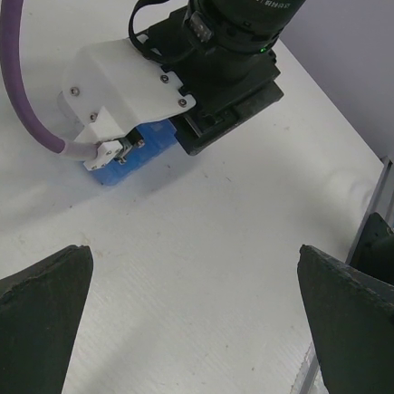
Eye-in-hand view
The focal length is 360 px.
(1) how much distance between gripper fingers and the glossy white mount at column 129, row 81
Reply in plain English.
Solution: 5 inches away.
